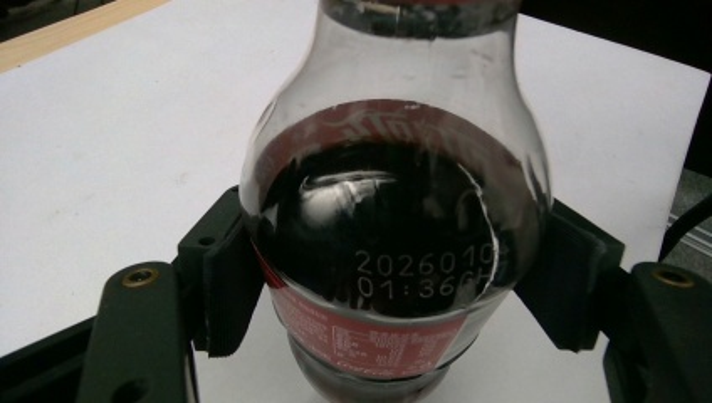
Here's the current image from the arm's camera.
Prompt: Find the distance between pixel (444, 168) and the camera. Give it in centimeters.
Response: about 6.4 cm

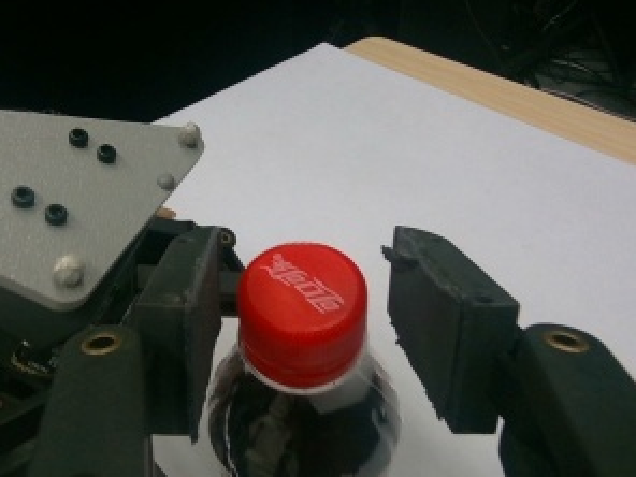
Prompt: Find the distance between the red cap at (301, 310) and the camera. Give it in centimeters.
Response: about 10.1 cm

